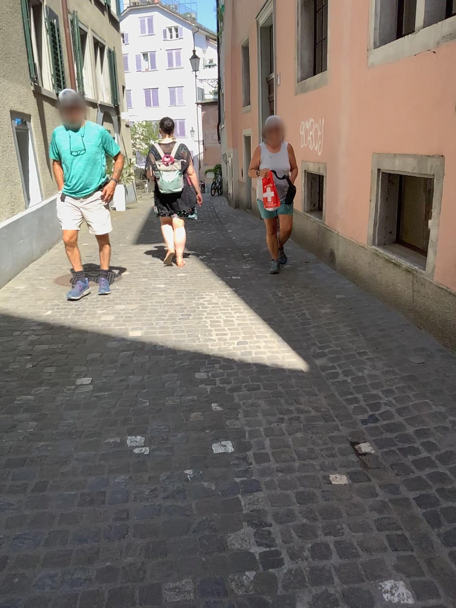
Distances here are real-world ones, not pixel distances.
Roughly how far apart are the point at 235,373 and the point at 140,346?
788mm

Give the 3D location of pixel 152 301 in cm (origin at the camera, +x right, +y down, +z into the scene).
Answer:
(-69, -1, 457)

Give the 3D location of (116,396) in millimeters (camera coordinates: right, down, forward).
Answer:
(-632, 530, 2852)

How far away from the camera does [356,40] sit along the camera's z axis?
4.47 meters

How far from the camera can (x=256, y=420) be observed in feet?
8.60

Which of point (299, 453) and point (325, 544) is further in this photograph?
point (299, 453)

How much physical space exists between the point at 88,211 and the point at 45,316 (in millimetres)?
1155

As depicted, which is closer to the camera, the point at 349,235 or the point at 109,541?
the point at 109,541

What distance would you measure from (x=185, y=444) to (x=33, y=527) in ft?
2.50

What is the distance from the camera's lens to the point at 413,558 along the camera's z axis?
1755mm

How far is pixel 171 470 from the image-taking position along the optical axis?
2.22m

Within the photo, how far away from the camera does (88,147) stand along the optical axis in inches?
177

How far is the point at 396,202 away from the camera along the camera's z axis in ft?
14.8

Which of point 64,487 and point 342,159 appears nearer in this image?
point 64,487

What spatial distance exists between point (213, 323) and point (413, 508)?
2318 millimetres

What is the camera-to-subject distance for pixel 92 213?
481 cm

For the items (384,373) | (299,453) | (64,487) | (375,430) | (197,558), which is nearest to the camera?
(197,558)

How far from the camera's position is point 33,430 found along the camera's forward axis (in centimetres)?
250

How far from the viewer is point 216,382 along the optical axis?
9.97ft

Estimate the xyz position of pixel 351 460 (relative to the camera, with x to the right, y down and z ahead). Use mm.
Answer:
(551, 713, 2283)

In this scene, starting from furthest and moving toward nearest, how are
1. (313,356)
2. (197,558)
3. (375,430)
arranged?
(313,356) → (375,430) → (197,558)

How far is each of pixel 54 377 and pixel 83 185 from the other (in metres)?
2.12

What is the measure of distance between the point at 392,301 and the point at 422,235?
87cm
